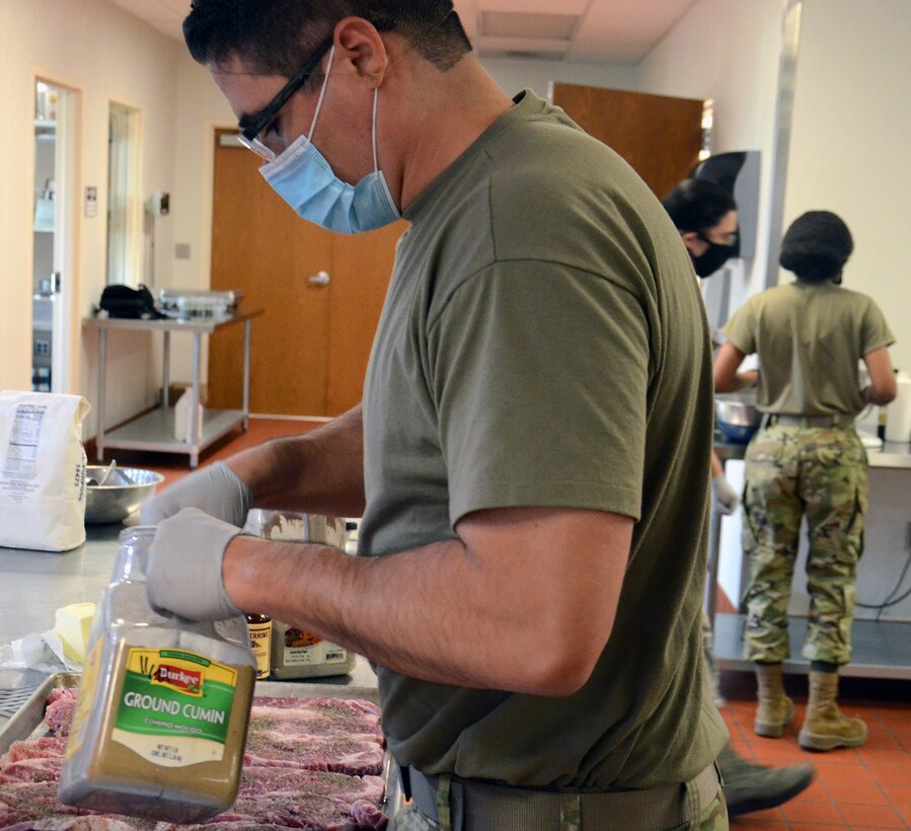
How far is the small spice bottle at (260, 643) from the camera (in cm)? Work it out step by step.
Endpoints: (259, 615), (259, 680)
Real size ~ 9.1 cm
Size in pixels = 680 - 615 = 65 px
Focal length ~ 1160 px
Depth = focal length * real size / size in pixels = 1160 * 9.1 / 65 = 162.4 cm
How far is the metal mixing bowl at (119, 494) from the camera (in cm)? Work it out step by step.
Endpoints: (86, 479), (164, 479)
Real size ~ 16.4 cm
Size in pixels = 164 - 86 = 78 px
Depth = focal length * real size / size in pixels = 1160 * 16.4 / 78 = 243.9 cm
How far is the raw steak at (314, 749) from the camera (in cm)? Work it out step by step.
Endpoints: (245, 749), (384, 756)
Real size ~ 17.8 cm
Size in pixels = sqrt((384 - 245)**2 + (756 - 749)**2) = 139 px
Depth = focal length * real size / size in pixels = 1160 * 17.8 / 139 = 148.5 cm
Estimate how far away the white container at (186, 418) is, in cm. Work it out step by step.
Endpoints: (189, 387), (189, 442)
Real size ~ 33.6 cm
Size in pixels = 442 - 387 = 55 px
Depth = focal length * real size / size in pixels = 1160 * 33.6 / 55 = 708.7 cm
